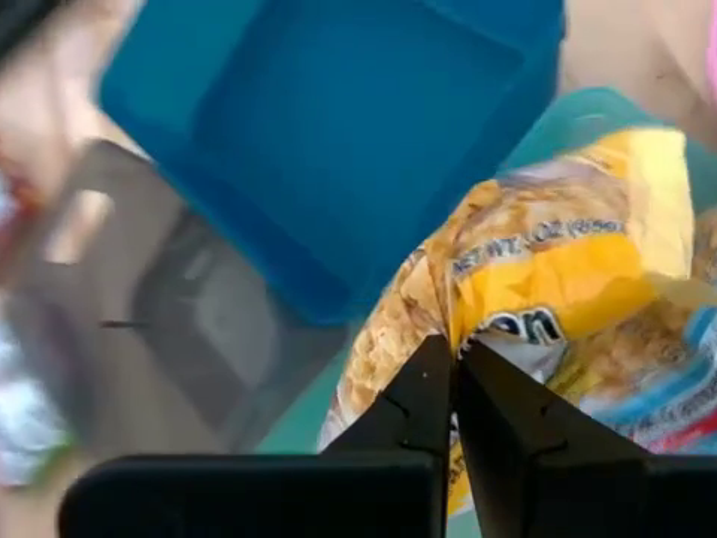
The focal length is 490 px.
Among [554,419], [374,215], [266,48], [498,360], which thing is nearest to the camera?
[554,419]

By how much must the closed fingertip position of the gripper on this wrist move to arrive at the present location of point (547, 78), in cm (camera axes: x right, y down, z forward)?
(6.6, -10.6, 10.7)

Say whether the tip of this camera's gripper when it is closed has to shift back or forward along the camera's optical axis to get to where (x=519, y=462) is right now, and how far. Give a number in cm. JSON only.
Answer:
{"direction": "back", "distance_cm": 4.7}

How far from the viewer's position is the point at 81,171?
418 mm

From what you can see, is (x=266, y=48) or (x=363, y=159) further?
(x=266, y=48)

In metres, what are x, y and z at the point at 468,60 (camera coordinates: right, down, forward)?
(0.063, -0.118, 0.270)

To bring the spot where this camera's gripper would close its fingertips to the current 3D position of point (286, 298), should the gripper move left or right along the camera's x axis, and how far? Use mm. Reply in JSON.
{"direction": "left", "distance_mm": 55}

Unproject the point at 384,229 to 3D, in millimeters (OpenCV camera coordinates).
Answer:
(16, -23, 281)

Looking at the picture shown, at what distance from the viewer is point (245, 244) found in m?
0.267

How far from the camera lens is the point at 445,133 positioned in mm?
271

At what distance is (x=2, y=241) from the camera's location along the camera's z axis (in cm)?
45.2

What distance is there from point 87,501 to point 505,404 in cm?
5.3

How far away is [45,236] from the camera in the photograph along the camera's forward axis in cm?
42.7

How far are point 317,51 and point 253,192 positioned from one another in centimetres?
10.2

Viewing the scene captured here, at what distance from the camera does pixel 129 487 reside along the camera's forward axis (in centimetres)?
3.7

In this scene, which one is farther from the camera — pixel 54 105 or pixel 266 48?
pixel 54 105

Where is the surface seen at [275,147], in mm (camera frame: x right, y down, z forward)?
(-54, -81, 327)

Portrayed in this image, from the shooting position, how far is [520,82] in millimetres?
196

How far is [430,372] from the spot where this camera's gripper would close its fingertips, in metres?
0.026

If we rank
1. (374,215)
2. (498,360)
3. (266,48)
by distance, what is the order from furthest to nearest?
(266,48), (374,215), (498,360)

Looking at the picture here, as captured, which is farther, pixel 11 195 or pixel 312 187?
pixel 11 195

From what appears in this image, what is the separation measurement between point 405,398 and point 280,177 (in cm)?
26.8

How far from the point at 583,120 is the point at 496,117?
0.035 meters

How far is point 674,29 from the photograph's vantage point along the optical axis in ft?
0.723

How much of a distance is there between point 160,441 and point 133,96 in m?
0.235

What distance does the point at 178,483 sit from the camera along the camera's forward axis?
36 mm

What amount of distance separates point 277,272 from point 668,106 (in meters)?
0.211
